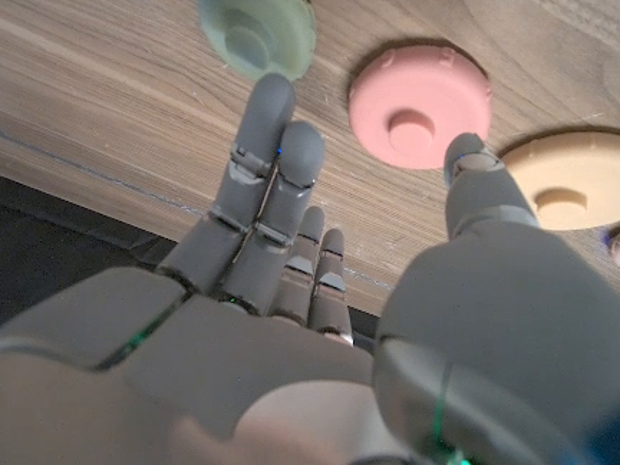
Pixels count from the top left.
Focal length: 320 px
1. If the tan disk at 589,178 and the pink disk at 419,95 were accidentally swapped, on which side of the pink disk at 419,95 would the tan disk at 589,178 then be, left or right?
left
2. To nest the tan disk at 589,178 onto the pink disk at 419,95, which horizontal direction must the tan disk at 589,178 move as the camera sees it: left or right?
left
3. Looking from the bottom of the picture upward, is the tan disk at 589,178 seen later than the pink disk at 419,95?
no
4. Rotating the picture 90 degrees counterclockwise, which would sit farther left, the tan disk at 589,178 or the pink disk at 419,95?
the pink disk
